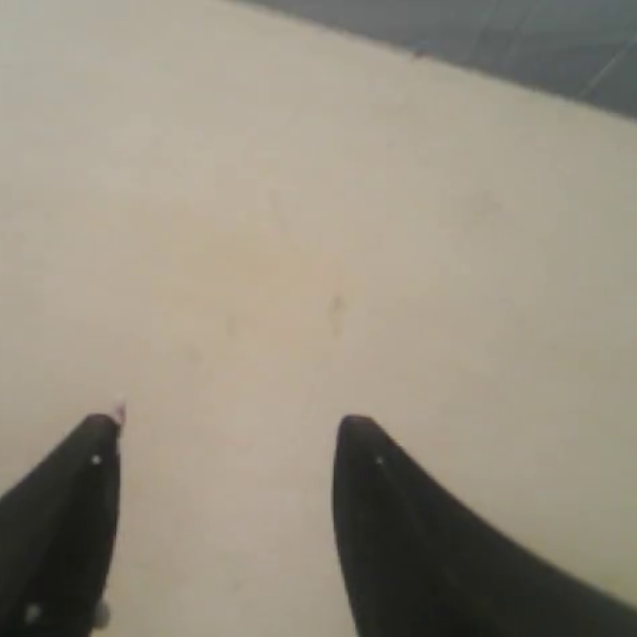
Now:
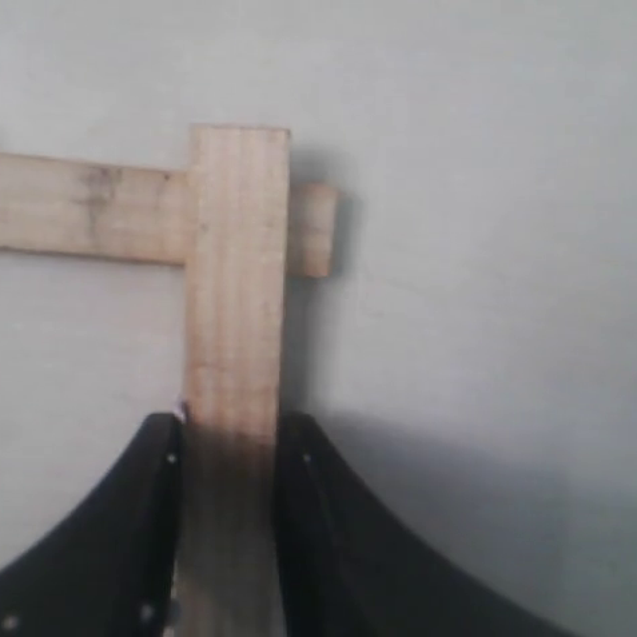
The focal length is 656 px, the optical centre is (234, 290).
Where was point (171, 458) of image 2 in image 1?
on the gripper
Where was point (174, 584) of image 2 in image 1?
on the gripper
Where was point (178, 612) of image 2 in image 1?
on the gripper
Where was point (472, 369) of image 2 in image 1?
out of view
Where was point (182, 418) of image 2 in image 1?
on the gripper
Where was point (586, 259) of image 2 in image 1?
out of view
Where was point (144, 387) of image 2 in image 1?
out of view
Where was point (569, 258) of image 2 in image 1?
out of view
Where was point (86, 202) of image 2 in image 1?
out of view
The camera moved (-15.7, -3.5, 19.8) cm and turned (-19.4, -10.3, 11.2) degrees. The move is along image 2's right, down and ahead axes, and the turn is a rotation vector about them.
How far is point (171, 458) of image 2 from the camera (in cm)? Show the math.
In image 1: it moves with the camera, so can't triangulate
Estimated depth ≈ 9.7 cm
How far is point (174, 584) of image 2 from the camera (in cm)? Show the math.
In image 1: it moves with the camera, so can't triangulate
Estimated depth ≈ 6.7 cm
